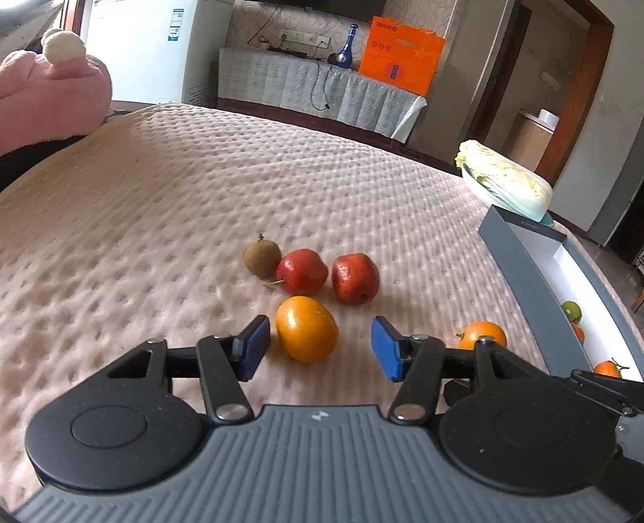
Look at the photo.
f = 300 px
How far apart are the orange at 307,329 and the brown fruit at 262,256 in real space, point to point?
approximately 65 mm
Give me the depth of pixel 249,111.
approximately 1654 mm
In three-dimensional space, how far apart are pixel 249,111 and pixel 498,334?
approximately 1825 mm
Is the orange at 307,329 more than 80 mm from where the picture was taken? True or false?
true
